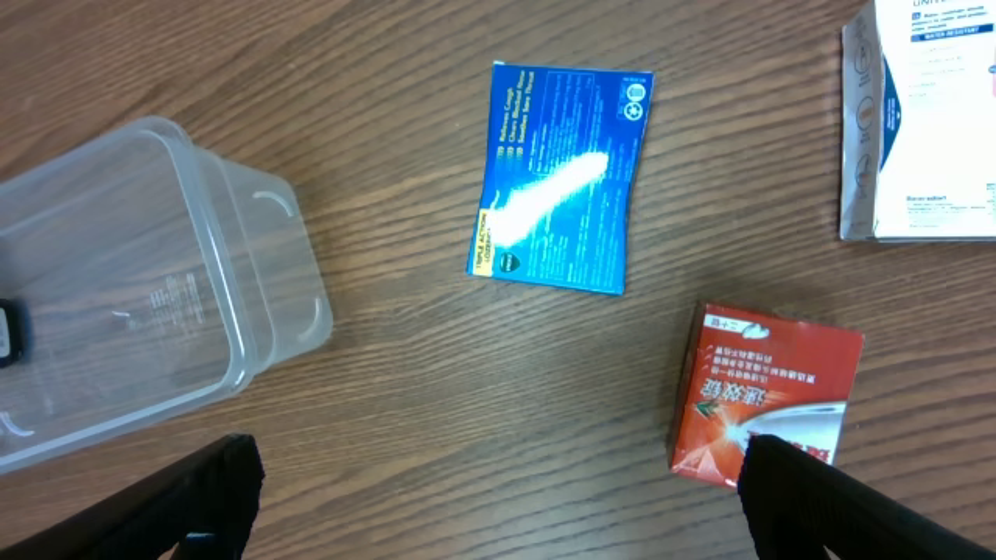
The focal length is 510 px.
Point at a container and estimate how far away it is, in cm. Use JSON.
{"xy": [161, 279], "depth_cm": 34.5}
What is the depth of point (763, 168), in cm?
26.2
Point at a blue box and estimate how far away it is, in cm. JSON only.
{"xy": [568, 114], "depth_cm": 25.3}
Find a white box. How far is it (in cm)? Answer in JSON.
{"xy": [918, 168], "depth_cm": 21.6}
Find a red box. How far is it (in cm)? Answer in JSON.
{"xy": [769, 364], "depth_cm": 23.6}
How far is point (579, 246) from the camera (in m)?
0.25
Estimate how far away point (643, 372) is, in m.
0.28
